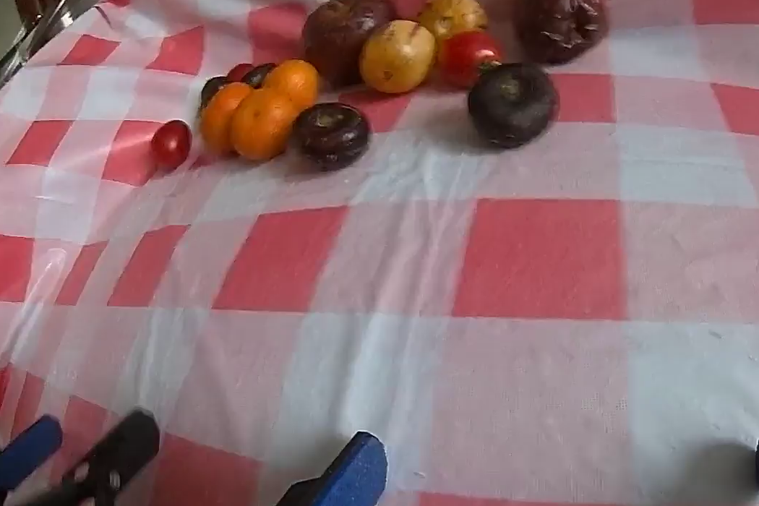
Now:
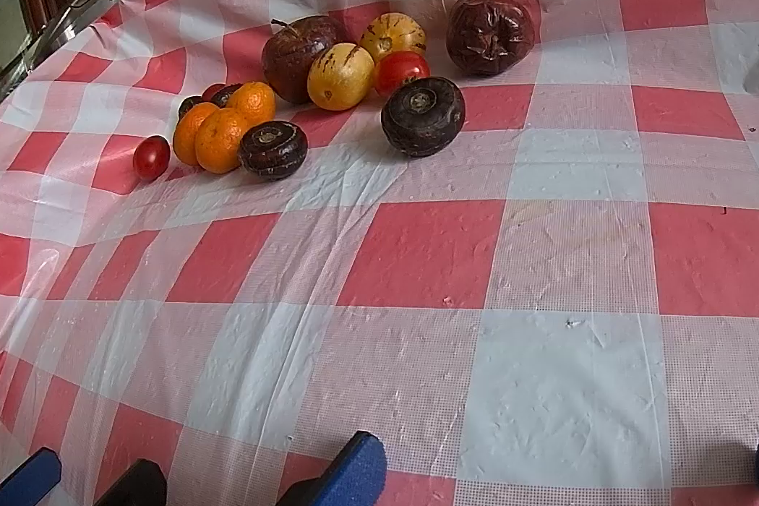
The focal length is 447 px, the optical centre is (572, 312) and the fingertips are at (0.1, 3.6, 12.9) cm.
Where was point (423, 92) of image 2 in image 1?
[515, 78]
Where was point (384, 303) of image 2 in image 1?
[512, 314]
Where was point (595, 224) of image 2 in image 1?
[719, 231]
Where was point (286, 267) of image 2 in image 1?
[373, 270]
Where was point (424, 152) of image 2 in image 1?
[518, 144]
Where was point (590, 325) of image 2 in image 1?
[741, 338]
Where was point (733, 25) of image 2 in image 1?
out of view
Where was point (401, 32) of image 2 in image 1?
[464, 12]
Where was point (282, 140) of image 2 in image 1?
[344, 124]
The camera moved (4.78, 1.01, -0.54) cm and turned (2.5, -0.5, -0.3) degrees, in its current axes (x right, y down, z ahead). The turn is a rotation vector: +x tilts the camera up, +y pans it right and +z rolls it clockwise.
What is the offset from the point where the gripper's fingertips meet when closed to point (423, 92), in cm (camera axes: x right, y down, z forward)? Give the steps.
Match in image 1: (515, 78)
Lens distortion: too large to triangulate
Depth: about 18.7 cm
Right of the camera: about -7.2 cm
Down from the camera: about -10.5 cm
From the fingertips = (right, down, depth) - fingertips = (-7.2, -10.5, 18.7) - (0.1, 3.6, 12.9) = (-7.3, -14.1, 5.8) cm
Between the fingers? no
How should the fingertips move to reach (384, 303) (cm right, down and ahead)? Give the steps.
Match in image 1: (512, 314)
Lens distortion: too large to triangulate
Depth: about 14.7 cm
Right of the camera: about -6.6 cm
Down from the camera: about -0.3 cm
From the fingertips = (right, down, depth) - fingertips = (-6.6, -0.3, 14.7) - (0.1, 3.6, 12.9) = (-6.7, -3.9, 1.8) cm
Between the fingers? no
